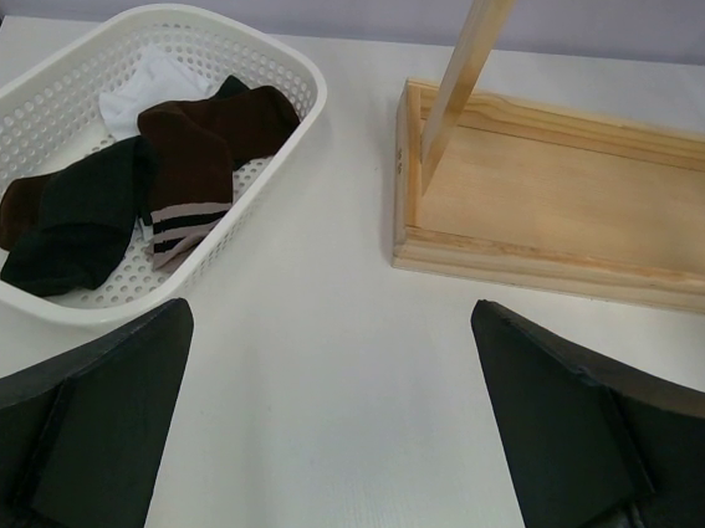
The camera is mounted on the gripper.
Which way is the white basket located at (39, 123) from the fingertips, left or right, and how far? In m, please.
Left by 0.285 metres.
The white basket located at (39, 123): still ahead of the fingertips after they advance 0.1 metres in the direction they face?
Yes.
